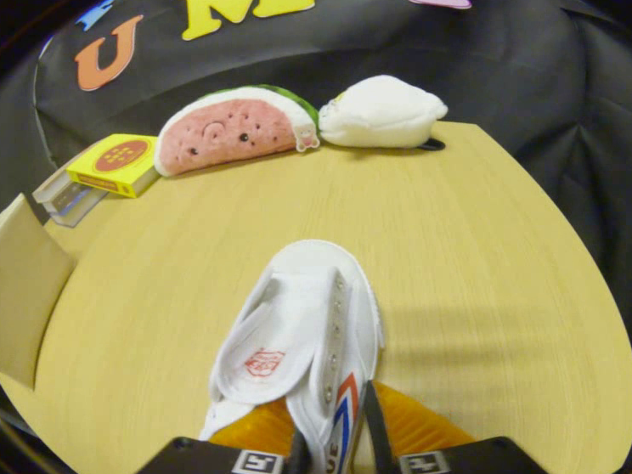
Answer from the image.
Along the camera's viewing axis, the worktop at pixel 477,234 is 245 mm out.
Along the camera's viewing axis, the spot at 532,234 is 232 mm out.
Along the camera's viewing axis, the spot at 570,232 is 224 mm out.
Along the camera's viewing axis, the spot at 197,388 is 165 mm out.
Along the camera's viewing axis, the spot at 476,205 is 283 mm out.
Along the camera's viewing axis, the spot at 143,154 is 483 mm out.
